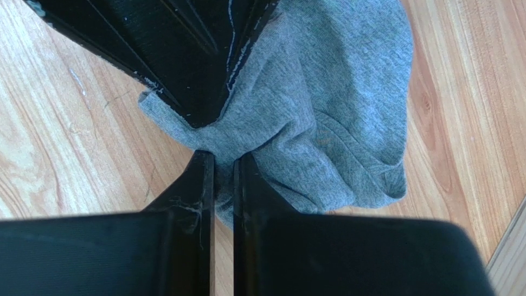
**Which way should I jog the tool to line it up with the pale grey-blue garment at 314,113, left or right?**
Right

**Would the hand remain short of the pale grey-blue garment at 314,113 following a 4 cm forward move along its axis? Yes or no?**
No

